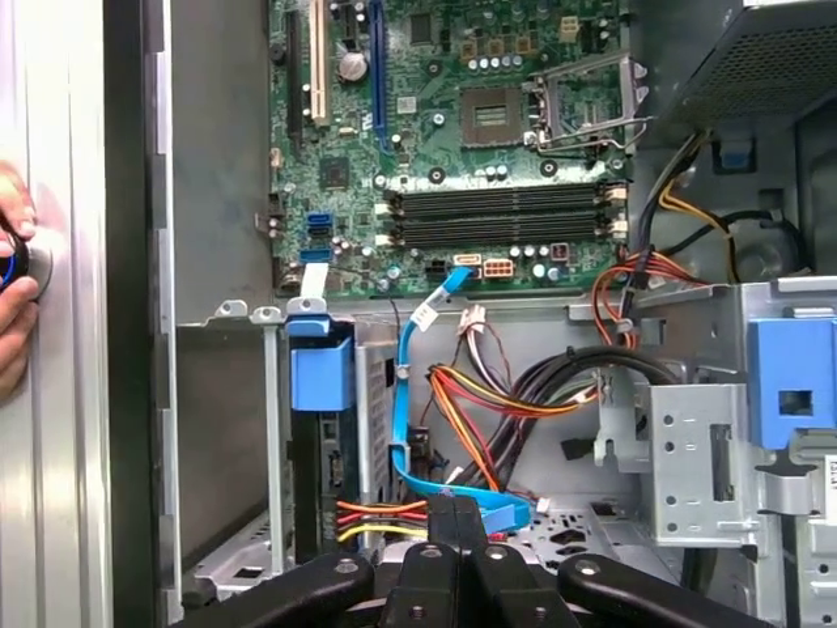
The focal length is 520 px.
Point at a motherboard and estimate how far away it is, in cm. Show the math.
Pixel: (451, 134)
Edges: (272, 149), (629, 149)
Span in pixels = 629 − 272 = 357 px
True span ≈ 24.3 cm
Distance from the camera = focal length × true span / span in pixels = 520 × 24.3 / 357 = 35.4 cm
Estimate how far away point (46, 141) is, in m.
0.417
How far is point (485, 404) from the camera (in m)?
0.285
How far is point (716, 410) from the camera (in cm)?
19.1
